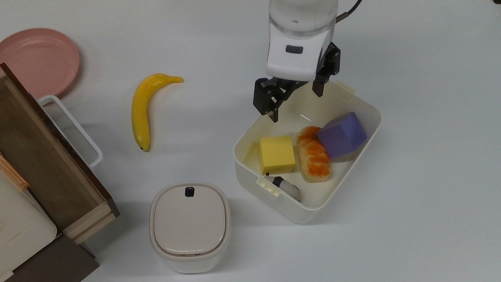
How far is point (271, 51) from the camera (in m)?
0.560
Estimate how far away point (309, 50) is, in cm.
55.2
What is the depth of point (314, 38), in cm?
55.4
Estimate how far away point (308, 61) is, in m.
0.550
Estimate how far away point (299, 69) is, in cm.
55.0
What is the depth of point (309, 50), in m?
0.552
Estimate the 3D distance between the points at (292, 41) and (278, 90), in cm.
14.7
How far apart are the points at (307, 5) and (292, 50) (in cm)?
5.9
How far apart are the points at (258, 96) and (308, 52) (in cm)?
14.4
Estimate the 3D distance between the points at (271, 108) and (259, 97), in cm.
3.5
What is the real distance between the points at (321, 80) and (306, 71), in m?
0.167
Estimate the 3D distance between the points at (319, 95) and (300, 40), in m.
0.219
